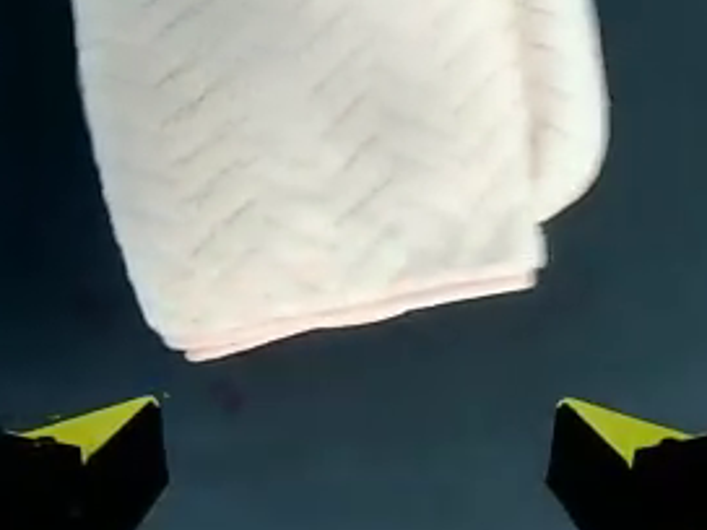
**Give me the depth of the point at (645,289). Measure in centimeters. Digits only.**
22.7

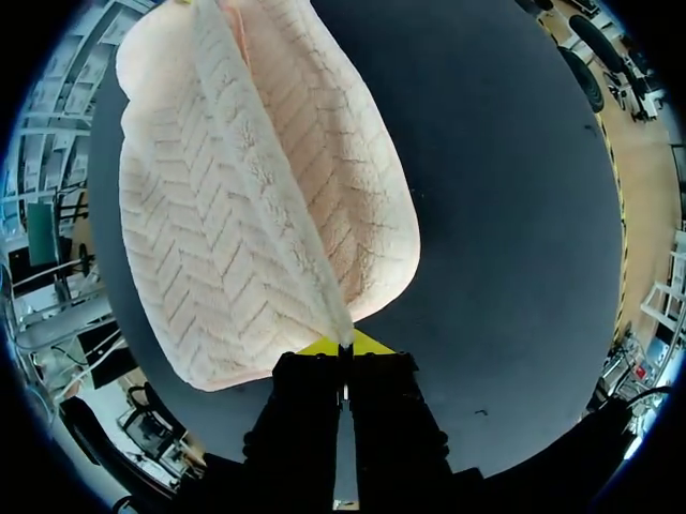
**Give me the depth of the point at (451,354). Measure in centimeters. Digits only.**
13.4

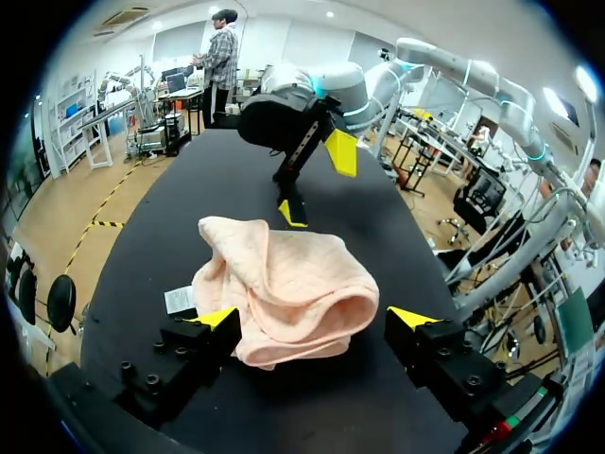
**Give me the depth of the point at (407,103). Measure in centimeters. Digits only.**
350.5

